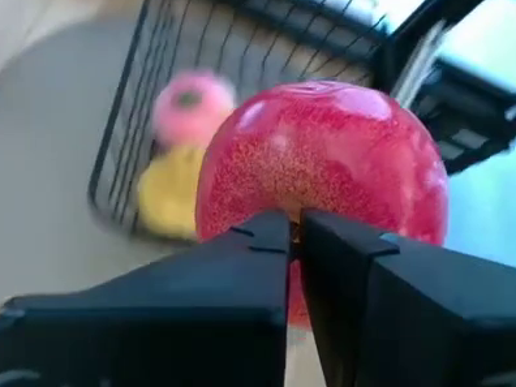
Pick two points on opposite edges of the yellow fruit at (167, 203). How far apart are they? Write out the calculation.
True span ≈ 7.4 cm
Opposite edges: (164, 236), (172, 149)
Span in the image = √((172 − 164)² + (236 − 149)²) = 87 px
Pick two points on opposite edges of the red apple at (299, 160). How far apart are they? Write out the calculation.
True span ≈ 8.0 cm
Opposite edges: (204, 159), (441, 163)
Span in the image = √((441 − 204)² + (163 − 159)²) = 237 px
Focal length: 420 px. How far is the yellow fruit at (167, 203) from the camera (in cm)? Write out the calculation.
Depth = focal length × true span / span in the image = 420 × 7.4 / 87 = 35.7 cm
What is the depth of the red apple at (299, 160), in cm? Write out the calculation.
Depth = focal length × true span / span in the image = 420 × 8.0 / 237 = 14.2 cm
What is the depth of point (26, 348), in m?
0.036
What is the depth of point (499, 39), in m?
2.164
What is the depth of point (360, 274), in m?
0.070
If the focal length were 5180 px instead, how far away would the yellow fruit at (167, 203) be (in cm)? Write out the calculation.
Depth = focal length × true span / span in the image = 5180 × 7.4 / 87 = 440.6 cm
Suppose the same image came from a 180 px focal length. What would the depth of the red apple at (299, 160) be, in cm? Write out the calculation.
Depth = focal length × true span / span in the image = 180 × 8.0 / 237 = 6.1 cm
